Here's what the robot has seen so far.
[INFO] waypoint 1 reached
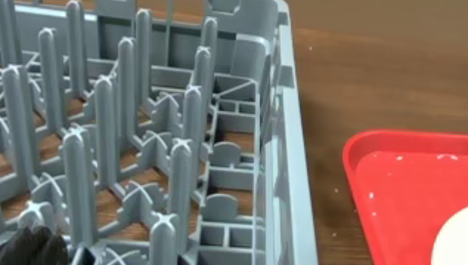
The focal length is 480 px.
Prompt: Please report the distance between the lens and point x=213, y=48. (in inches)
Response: approx. 16.3 inches

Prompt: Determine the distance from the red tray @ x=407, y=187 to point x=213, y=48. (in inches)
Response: approx. 7.8 inches

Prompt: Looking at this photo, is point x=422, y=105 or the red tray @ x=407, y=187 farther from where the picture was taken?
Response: point x=422, y=105

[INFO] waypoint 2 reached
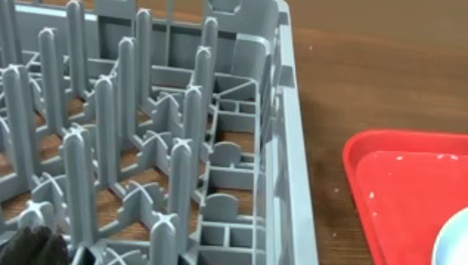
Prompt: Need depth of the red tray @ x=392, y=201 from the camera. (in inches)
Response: approx. 14.2 inches

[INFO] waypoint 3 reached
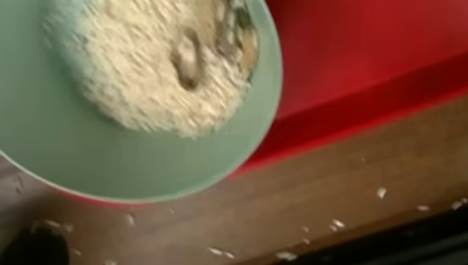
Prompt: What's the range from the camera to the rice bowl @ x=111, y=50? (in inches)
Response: approx. 8.6 inches

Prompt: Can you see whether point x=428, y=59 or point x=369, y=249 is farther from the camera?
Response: point x=369, y=249

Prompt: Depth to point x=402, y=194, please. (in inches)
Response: approx. 10.9 inches

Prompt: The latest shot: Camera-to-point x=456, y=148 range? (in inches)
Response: approx. 10.2 inches

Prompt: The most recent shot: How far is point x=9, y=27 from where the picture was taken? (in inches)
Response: approx. 7.9 inches

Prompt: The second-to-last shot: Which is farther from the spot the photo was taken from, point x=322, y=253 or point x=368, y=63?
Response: point x=368, y=63

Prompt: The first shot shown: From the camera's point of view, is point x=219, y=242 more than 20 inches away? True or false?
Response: false

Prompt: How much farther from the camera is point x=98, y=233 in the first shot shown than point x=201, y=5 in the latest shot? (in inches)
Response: 4.1 inches

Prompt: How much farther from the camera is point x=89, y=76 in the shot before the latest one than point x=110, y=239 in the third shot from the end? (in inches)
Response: 5.7 inches

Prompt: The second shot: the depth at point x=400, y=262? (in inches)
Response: approx. 12.5 inches

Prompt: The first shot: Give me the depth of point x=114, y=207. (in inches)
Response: approx. 13.1 inches

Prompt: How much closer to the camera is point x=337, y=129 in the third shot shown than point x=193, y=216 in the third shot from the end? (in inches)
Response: 4.0 inches

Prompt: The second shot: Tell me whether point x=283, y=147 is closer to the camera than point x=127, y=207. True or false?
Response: true

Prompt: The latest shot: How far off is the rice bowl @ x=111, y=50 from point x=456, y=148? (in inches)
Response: approx. 7.4 inches

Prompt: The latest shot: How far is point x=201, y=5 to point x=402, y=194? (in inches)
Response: approx. 6.4 inches

